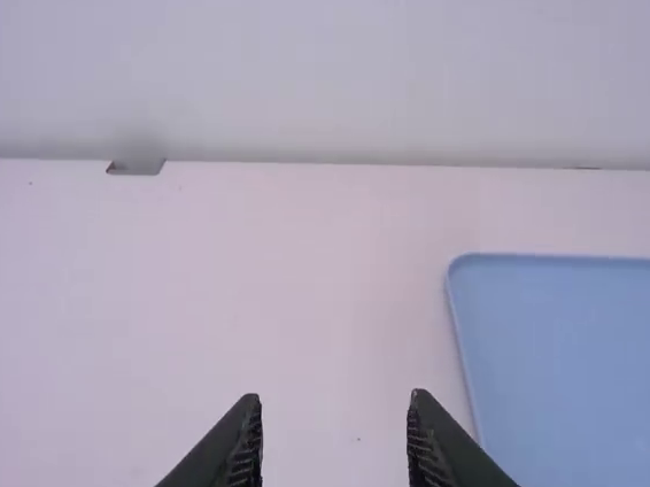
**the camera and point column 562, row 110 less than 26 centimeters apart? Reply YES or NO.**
NO

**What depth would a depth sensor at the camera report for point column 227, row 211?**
49.4 centimeters

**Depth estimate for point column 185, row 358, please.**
35.6 centimeters

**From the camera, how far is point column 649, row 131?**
54.9 centimeters

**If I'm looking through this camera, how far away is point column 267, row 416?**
32.2 centimeters

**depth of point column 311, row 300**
40.3 centimeters

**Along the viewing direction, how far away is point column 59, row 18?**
48.4 centimeters

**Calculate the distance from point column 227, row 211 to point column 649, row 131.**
52.3 centimeters

